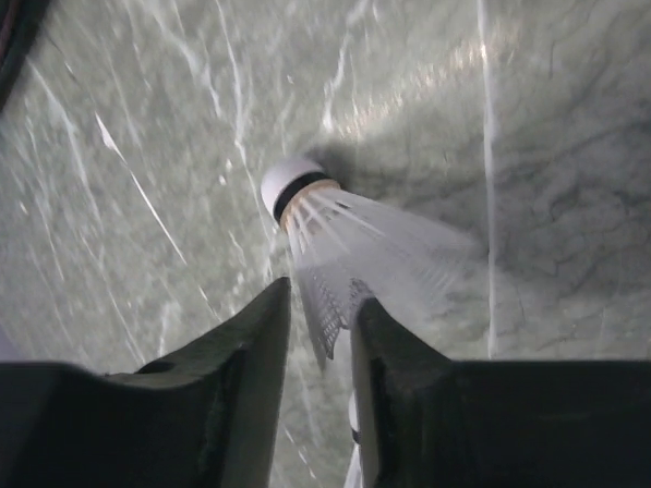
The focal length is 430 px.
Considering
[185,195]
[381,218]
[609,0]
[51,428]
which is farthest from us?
[185,195]

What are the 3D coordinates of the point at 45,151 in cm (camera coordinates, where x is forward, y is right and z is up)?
(29.6, -19.4, 6.4)

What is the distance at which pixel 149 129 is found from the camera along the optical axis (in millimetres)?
220

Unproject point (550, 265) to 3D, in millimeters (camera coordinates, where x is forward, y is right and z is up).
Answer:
(135, 72, -7)

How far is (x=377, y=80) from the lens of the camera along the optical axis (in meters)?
0.141

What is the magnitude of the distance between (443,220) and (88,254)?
0.285m

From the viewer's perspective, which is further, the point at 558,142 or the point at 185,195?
the point at 185,195

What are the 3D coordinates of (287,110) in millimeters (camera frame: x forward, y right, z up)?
(167, -15, 52)

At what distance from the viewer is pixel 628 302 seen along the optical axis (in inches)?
4.99

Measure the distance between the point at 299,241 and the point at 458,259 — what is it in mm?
57

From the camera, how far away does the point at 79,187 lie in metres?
0.291

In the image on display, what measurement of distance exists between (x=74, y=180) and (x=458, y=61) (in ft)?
0.873

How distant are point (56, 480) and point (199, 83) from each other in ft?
0.592

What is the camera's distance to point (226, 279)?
9.45 inches

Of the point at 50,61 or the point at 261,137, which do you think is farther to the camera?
the point at 50,61

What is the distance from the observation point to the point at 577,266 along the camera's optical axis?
13.1cm

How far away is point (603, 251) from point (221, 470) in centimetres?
11.9

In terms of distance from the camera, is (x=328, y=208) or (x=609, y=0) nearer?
(x=609, y=0)

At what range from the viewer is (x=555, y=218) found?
0.128 metres

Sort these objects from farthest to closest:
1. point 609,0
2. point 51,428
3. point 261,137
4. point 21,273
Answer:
point 21,273, point 261,137, point 609,0, point 51,428

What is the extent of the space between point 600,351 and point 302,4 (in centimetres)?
15.3

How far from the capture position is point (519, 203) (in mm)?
132

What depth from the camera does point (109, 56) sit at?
212mm
